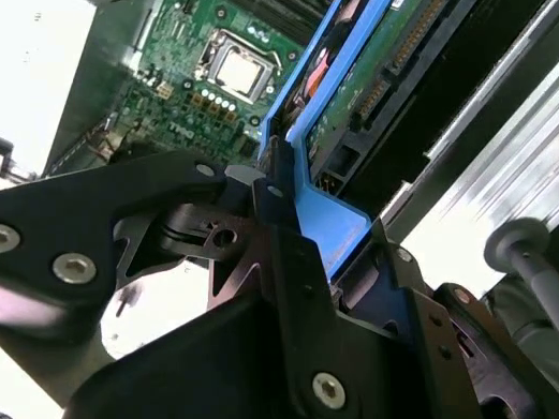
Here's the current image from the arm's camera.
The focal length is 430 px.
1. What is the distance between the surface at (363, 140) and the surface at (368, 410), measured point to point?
Straight line: 84 mm.
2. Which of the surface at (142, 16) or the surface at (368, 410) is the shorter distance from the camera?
The surface at (368, 410) sits closer.
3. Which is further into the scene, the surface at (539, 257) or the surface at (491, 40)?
The surface at (539, 257) is further.
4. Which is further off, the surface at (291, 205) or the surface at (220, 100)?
Probably the surface at (220, 100).
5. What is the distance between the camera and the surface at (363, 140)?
It's roughly 133 mm from the lens.
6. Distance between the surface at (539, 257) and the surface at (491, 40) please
It comes to 466 mm.
